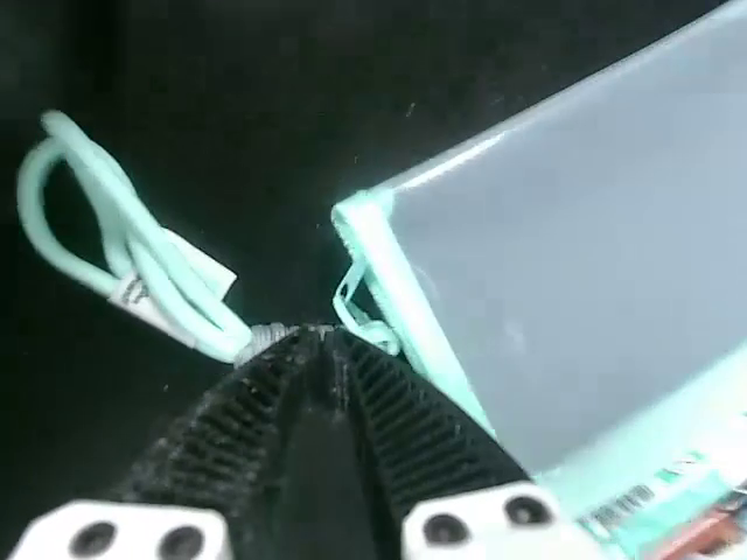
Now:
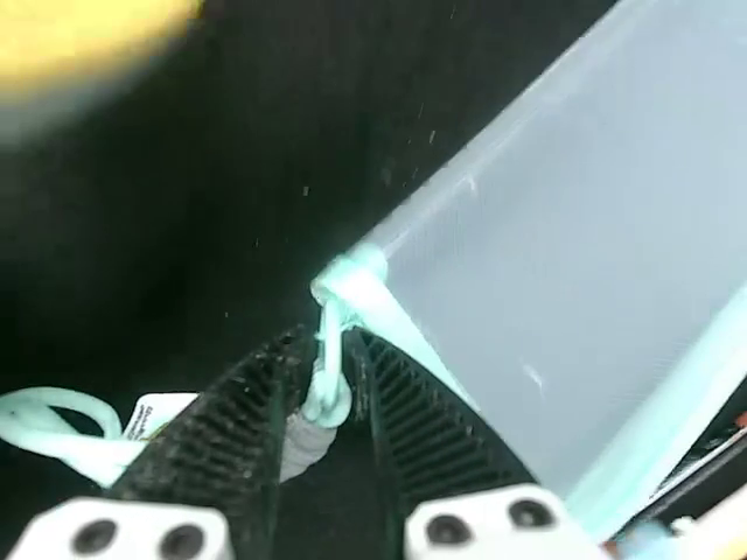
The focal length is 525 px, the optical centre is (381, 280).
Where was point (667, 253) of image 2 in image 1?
out of view
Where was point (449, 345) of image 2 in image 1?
[557, 268]
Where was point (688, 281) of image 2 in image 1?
out of view
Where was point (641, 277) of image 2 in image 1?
out of view
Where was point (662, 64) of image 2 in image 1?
out of view
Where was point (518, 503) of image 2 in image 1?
on the gripper
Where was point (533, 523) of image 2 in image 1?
on the gripper
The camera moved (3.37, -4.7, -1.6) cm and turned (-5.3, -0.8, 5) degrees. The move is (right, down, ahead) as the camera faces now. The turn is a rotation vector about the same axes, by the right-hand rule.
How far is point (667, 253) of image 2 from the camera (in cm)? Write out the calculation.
Same point in image 1: out of view, so can't triangulate
Estimated depth ~ 19.2 cm
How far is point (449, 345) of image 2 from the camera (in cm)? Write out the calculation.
Same point in image 1: (557, 268)
Lens distortion: small
Corrected for the turn = (557, 268) rotated by (5.3, 0.8, -5) degrees = (563, 203)
Shift in y = 203 - 345 = -142 px
Pixels from centre = 203 - 280 = -77 px
Depth = (focal length * move down - pixels from centre * move ahead) / shift = (525 * (-4.7) - (-77) * (-1.6)) / (-142) = (-2467.5 - 123.2) / (-142) = -2590.7 / (-142) = 18.2 cm
